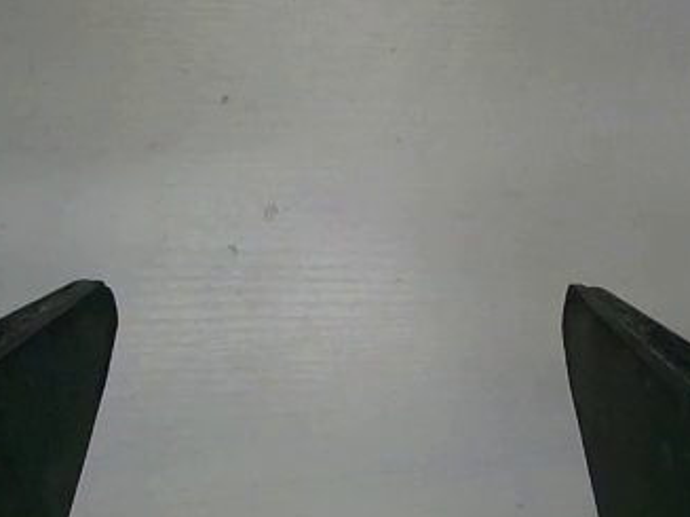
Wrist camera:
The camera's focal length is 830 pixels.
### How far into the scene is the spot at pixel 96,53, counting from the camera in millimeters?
284 millimeters

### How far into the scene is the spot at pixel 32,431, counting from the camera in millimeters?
119 millimeters

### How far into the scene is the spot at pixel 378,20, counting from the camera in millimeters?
311 millimeters

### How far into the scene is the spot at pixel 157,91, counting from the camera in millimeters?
293 millimeters

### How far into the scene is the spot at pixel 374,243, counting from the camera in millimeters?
329 millimeters

